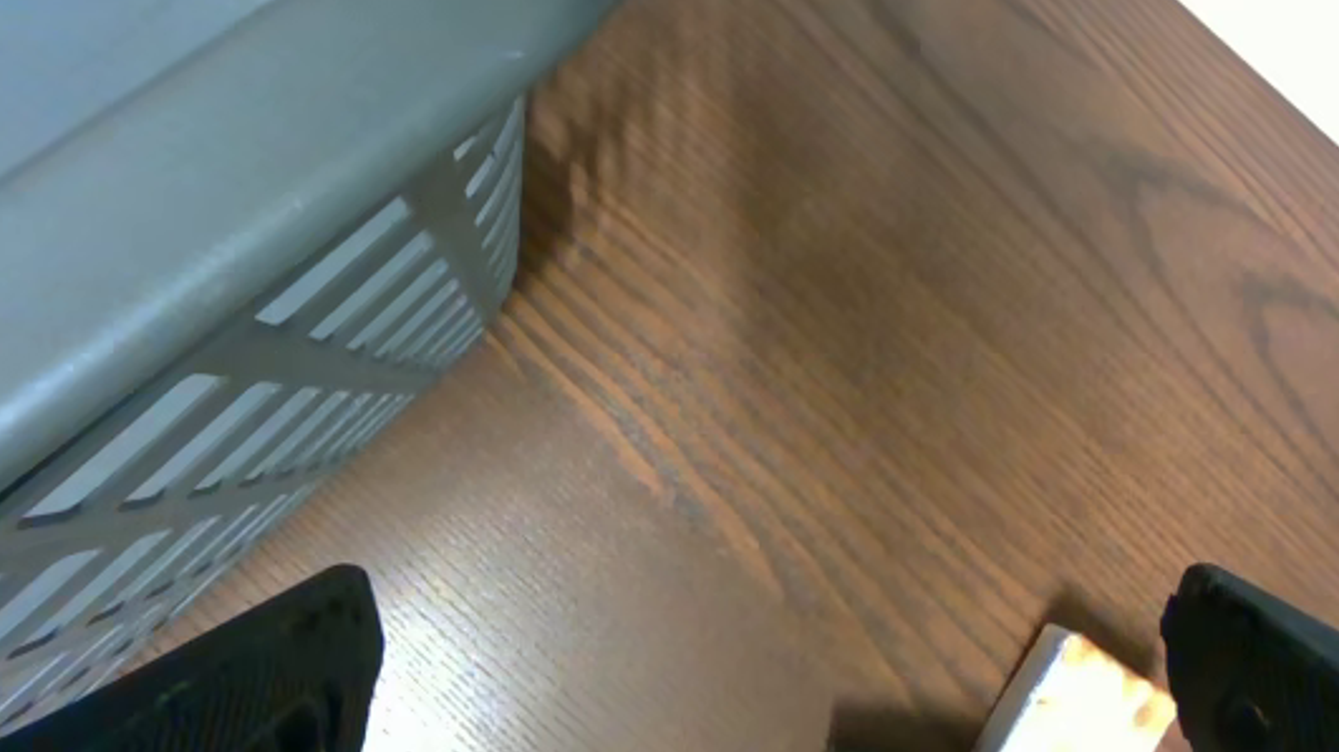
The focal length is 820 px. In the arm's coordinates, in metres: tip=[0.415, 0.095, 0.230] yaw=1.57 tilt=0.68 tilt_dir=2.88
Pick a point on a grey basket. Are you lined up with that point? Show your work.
Grey basket: pixel (235, 195)
Where the gripper would land if lowered vertically: (638, 524)
Gap right in the image: about -0.055 m
Gap up in the image: about 0.041 m
Image right, in the arm's axes = (cos(yaw), sin(yaw)) = (cos(1.57), sin(1.57)) = (0.001, 1.000)
Image up, in the arm's axes = (-sin(yaw), cos(yaw)) = (-1.000, 0.001)
Move = gap right * image right + gap up * image up = -0.055 * (0.001, 1.000) + 0.041 * (-1.000, 0.001) = (-0.041, -0.055) m
Target = tip + move = (0.415, 0.095) + (-0.041, -0.055) = (0.374, 0.040) m
Length of the move = sqrt((-0.041)^2 + (-0.055)^2) = 0.069 m
Lined up (within 0.02 m)? 0.069 >= 0.02, so no
